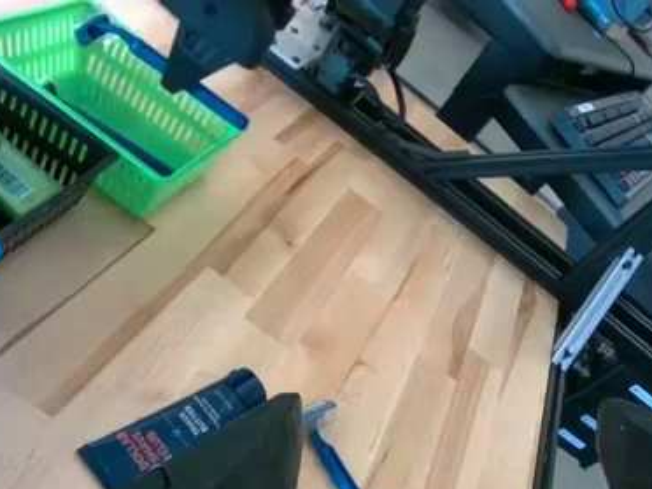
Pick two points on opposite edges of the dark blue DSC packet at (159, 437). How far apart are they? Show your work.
True span ≈ 10.6 cm
Endpoints: (93, 471), (261, 387)
Apparent span = √((261 − 93)² + (471 − 387)²) = 188 px
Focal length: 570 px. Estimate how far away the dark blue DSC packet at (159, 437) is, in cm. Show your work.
Distance = focal length × true span ÷ apparent span = 570 × 10.6 ÷ 188 = 32.1 cm
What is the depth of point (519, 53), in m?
0.771
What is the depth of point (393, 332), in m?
0.494
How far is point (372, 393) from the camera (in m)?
0.443
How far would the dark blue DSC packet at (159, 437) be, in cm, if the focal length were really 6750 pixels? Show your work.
Distance = focal length × true span ÷ apparent span = 6750 × 10.6 ÷ 188 = 380.6 cm
